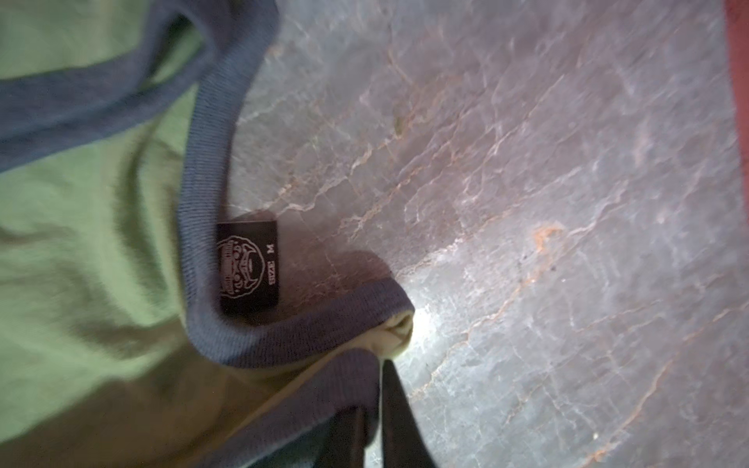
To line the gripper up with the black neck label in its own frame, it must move 1.7 cm up.
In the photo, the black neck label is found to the left of the gripper.
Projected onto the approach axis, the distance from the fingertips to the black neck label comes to 4.1 cm.
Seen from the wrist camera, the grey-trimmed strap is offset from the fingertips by 0.3 cm left.
